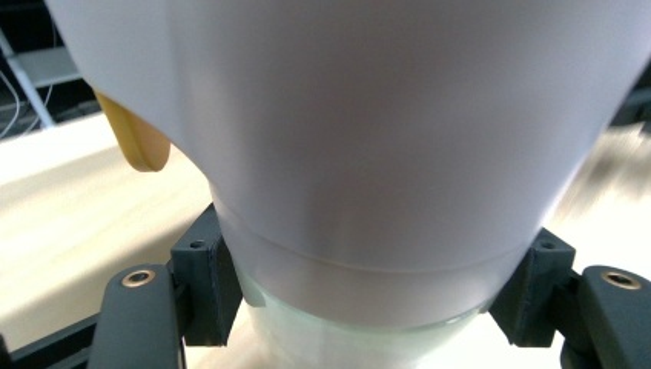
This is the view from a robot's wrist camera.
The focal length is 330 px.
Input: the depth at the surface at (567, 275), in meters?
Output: approximately 0.07 meters
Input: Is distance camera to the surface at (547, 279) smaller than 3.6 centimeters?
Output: no
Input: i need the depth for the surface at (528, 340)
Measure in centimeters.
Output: approximately 8 centimeters
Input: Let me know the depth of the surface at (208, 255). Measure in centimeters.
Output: approximately 7 centimeters
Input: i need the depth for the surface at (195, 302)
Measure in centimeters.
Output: approximately 7 centimeters
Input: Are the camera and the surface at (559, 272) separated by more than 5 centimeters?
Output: yes
